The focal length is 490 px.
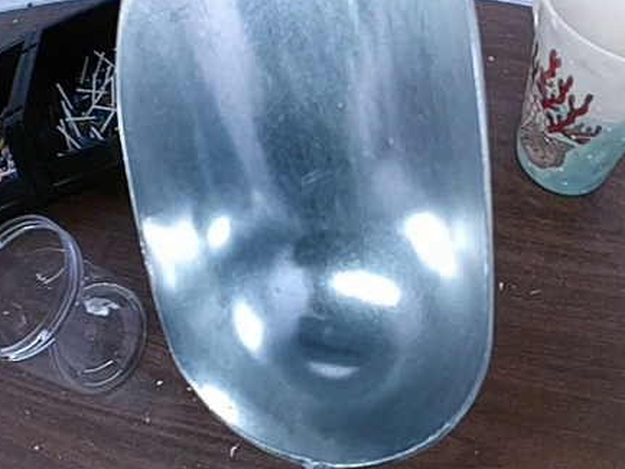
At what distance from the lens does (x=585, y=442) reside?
0.794ft

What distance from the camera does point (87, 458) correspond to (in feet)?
0.910

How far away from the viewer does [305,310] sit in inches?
4.46

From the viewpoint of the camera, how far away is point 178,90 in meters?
0.114

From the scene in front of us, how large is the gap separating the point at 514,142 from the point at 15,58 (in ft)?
1.534

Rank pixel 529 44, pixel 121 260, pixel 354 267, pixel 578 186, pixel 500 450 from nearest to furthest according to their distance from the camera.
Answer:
pixel 354 267, pixel 500 450, pixel 578 186, pixel 121 260, pixel 529 44

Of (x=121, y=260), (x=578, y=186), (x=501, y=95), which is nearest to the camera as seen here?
(x=578, y=186)

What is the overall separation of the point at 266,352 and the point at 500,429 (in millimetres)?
205

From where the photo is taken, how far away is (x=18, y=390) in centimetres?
30.7

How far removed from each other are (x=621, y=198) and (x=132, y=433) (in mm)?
383

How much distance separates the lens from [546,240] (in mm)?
309

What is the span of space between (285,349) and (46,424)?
277 mm

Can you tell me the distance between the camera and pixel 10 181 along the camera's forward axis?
1.137ft

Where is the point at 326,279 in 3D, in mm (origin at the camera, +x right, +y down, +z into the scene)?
(3, 10, 114)

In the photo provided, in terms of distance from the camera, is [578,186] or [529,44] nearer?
[578,186]

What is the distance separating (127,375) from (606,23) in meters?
0.391

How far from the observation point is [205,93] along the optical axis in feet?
0.376

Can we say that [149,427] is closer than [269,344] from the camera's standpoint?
No

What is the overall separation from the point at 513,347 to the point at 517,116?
0.624 ft

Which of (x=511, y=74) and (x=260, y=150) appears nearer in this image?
(x=260, y=150)

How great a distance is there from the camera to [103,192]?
38.3 centimetres

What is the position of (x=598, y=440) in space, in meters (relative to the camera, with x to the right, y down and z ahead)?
(0.172, 0.122, 0.240)

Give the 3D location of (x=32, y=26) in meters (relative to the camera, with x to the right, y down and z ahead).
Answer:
(-0.383, -0.289, 0.557)
